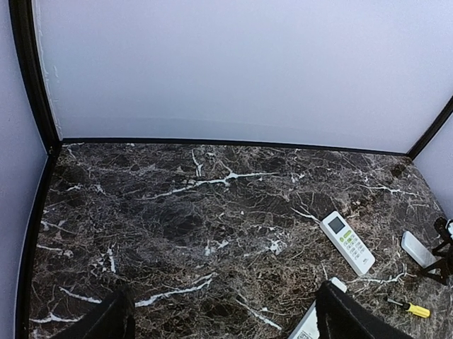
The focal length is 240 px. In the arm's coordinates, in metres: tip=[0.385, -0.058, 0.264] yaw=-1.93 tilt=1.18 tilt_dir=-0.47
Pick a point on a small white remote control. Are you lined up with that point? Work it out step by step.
Small white remote control: pixel (340, 233)
Going straight down, the gripper lands at: (180, 335)
Offset right in the image ≈ 0.289 m
Offset up in the image ≈ 0.173 m
Image right, in the arm's axes = (cos(yaw), sin(yaw)) = (cos(-1.93), sin(-1.93)) = (-0.352, -0.936)
Image up, in the arm's axes = (-sin(yaw), cos(yaw)) = (0.936, -0.352)
Move = offset right × image right + offset up × image up = 0.289 × (-0.352, -0.936) + 0.173 × (0.936, -0.352) = (0.060, -0.331) m
Goal = tip + move = (0.385, -0.058) + (0.060, -0.331) = (0.445, -0.389) m
Length of the move = √(0.060² + (-0.331)²) = 0.336 m
Lined up (within 0.02 m)? 0.336 ≥ 0.02, so no
